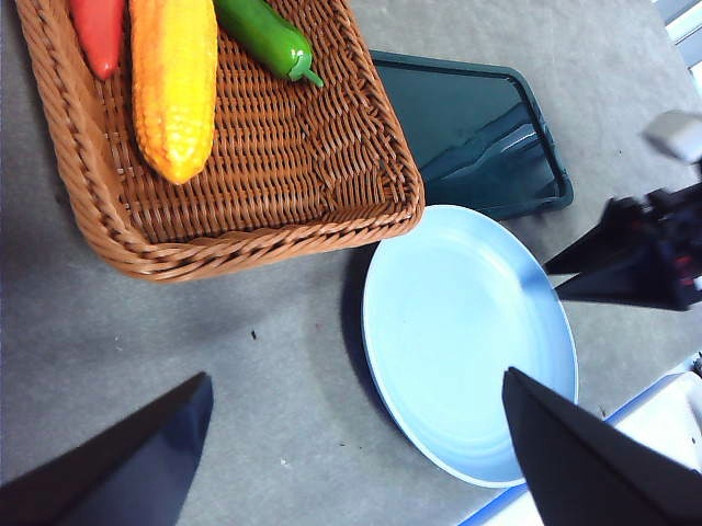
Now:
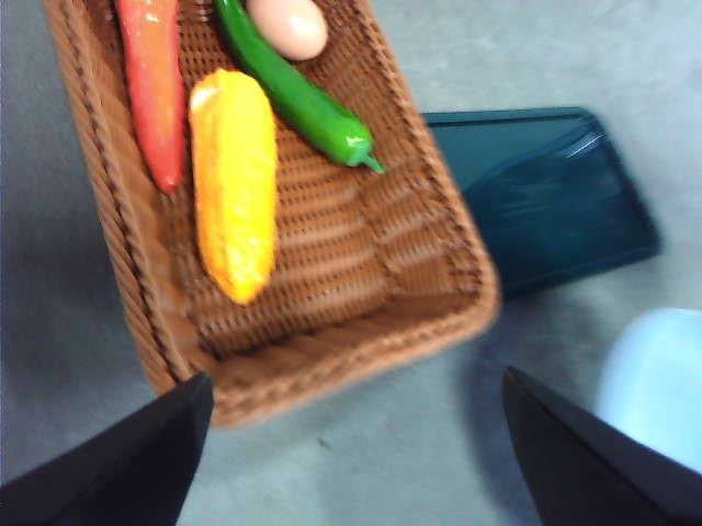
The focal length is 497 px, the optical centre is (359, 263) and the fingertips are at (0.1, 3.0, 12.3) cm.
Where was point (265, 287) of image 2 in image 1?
[202, 184]
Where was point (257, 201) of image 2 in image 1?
[197, 84]
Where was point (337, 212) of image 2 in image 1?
[278, 125]
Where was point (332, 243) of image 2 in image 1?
[272, 154]
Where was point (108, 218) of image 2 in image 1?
[43, 73]
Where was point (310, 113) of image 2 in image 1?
[253, 21]
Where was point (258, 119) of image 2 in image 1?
[200, 11]
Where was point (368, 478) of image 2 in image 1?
[292, 368]
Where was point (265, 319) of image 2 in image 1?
[202, 214]
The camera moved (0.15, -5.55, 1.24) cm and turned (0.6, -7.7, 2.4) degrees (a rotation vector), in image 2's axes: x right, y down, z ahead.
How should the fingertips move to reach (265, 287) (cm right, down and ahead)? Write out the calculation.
Same point in image 1: (202, 184)
Lens distortion: small
Without the rotation = (202, 184) rotated by (-0.6, 7.7, -2.4) degrees = (270, 197)
Shift in y = 197 - 287 = -90 px
Pixels from centre = 197 - 263 = -66 px
Depth = (focal length * move down - pixels from centre * move ahead) / shift = (497 * (-5.55) - (-66) * 1.24) / (-90) = (-2758.35 - (-81.84)) / (-90) = -2676.51 / (-90) = 29.7 cm
Right of the camera = (x - centre x) * depth / focal length = (265 - 359) * 29.7 / 497 = -5.6 cm
Down from the camera = (y - centre y) * depth / focal length = (287 - 263) * 29.7 / 497 = 1.4 cm
Offset = (right, down, depth) - fingertips = (-5.6, 1.4, 29.7) - (0.1, 3.0, 12.3) = (-5.7, -1.6, 17.4) cm
Would the fingertips close on that exact spot? no
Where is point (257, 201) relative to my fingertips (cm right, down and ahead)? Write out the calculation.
Same point in image 1: (197, 84)
Lens distortion: small
Without the rotation = (197, 84) rotated by (-0.6, 7.7, -2.4) degrees = (262, 101)
Shift in y = 101 - 201 = -100 px
Pixels from centre = 101 - 263 = -162 px
Depth = (focal length * move down - pixels from centre * move ahead) / shift = (497 * (-5.55) - (-162) * 1.24) / (-100) = (-2758.35 - (-200.88)) / (-100) = -2557.47 / (-100) = 25.6 cm
Right of the camera = (x - centre x) * depth / focal length = (257 - 359) * 25.6 / 497 = -5.3 cm
Down from the camera = (y - centre y) * depth / focal length = (201 - 263) * 25.6 / 497 = -3.2 cm
Offset = (right, down, depth) - fingertips = (-5.3, -3.2, 25.6) - (0.1, 3.0, 12.3) = (-5.4, -6.2, 13.3) cm
Would the fingertips close on that exact spot? no
